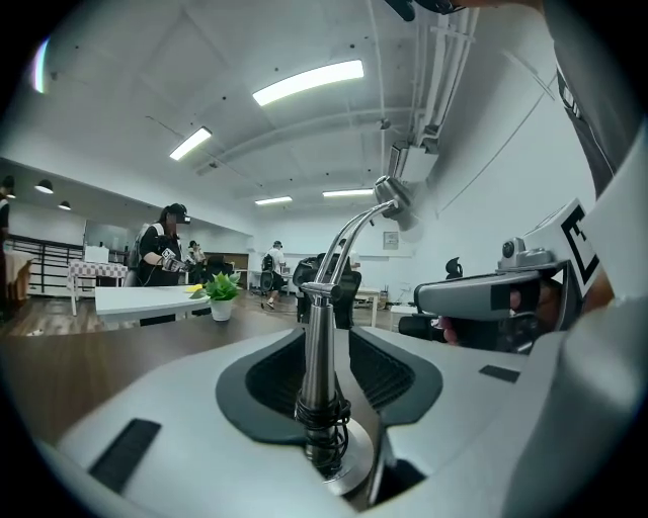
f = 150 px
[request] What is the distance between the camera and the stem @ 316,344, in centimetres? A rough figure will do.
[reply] Roughly 13 centimetres from the viewpoint.
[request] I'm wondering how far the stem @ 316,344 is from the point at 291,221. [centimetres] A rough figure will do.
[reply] I get 535 centimetres.
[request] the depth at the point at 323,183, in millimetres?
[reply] It's about 4016 millimetres away.
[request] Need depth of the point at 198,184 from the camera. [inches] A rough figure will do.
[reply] It's 127 inches away.
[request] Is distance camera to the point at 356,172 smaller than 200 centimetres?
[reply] no
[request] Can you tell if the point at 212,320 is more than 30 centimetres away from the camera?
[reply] yes
